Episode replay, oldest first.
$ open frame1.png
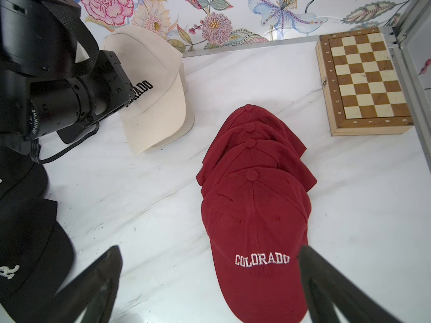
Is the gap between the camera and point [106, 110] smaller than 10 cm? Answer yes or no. no
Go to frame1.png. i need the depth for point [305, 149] 37.4 cm
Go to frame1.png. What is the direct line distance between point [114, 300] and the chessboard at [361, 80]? 50.4 cm
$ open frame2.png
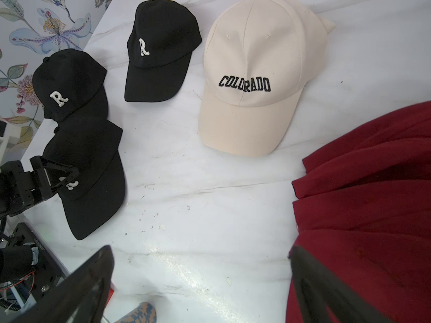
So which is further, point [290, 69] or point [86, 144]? point [86, 144]
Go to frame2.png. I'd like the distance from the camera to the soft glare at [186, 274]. 30.1 cm
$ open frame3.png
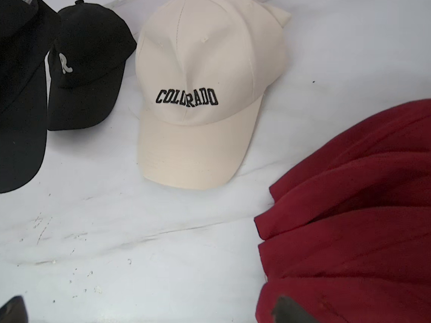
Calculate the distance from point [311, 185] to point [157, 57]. 22.9 cm
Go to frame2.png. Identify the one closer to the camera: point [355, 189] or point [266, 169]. point [355, 189]
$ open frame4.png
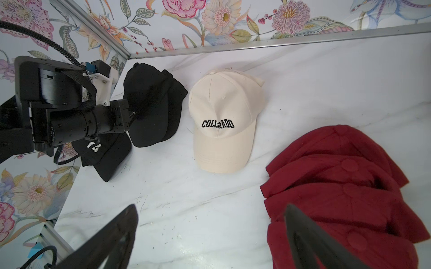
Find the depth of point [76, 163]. 65.0 cm
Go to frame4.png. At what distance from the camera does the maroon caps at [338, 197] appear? 18.9 cm
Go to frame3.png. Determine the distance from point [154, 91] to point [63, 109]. 19.7 cm
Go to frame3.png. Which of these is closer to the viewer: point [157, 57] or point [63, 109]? point [157, 57]
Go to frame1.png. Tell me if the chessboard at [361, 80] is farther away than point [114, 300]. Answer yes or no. yes
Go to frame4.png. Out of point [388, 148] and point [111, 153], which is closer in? point [388, 148]
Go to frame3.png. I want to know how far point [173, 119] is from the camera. 33.5 cm
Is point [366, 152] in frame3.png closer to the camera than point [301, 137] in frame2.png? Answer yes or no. yes
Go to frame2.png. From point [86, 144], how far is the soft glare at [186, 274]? 30.1 cm
